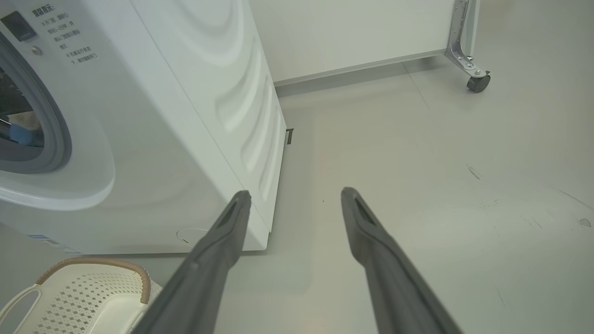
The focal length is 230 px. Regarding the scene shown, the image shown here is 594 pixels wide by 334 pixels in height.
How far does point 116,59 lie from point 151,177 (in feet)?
0.534

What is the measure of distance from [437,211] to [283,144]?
41.0cm

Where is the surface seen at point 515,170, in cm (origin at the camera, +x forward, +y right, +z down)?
(47.7, 46.4, 1.0)

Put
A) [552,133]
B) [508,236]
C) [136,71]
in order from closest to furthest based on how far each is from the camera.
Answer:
[136,71] → [508,236] → [552,133]

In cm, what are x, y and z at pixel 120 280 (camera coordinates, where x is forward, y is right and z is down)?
(43.4, -34.9, 22.7)

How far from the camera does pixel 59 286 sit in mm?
414

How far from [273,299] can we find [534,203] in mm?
528

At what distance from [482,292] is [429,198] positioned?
186 mm

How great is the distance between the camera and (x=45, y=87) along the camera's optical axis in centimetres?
23.3

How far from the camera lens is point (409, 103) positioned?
699 millimetres

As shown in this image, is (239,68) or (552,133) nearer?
(239,68)

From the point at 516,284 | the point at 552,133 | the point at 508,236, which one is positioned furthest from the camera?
the point at 552,133

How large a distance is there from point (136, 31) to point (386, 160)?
535mm

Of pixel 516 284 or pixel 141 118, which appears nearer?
pixel 141 118

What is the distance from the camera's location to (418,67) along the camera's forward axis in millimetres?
807

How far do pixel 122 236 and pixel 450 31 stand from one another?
3.424 ft

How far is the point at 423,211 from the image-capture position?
466mm

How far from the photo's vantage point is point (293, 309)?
0.401 metres

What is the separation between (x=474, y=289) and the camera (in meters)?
0.356

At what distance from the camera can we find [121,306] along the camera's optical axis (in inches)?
18.40

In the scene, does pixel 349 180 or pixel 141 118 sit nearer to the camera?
pixel 141 118

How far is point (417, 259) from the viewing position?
406 millimetres

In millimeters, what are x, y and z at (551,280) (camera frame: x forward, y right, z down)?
(336, 395, 182)
